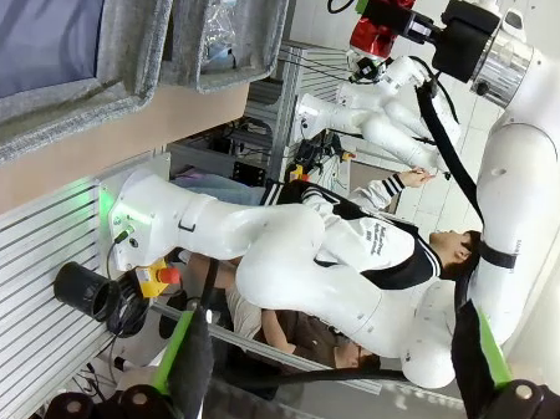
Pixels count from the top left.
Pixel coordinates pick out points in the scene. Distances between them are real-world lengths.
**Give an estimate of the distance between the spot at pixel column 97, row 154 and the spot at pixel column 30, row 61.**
about 7.3 inches

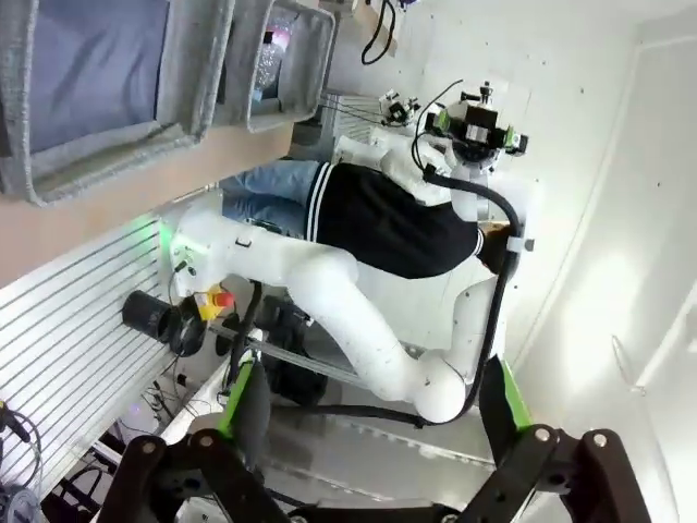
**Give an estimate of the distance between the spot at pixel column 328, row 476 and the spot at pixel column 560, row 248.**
about 110.8 inches

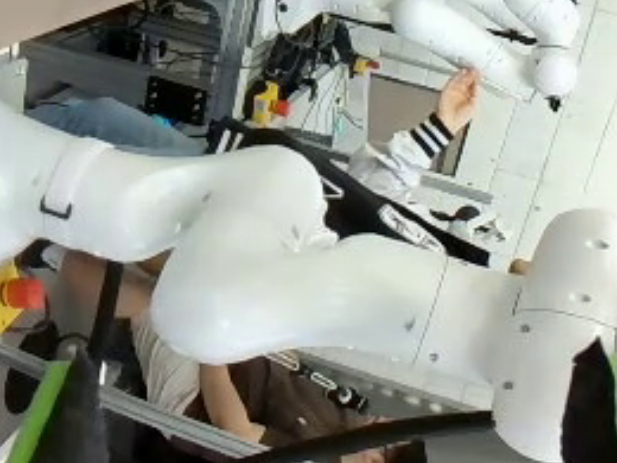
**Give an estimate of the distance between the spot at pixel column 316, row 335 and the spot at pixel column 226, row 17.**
about 48.0 inches

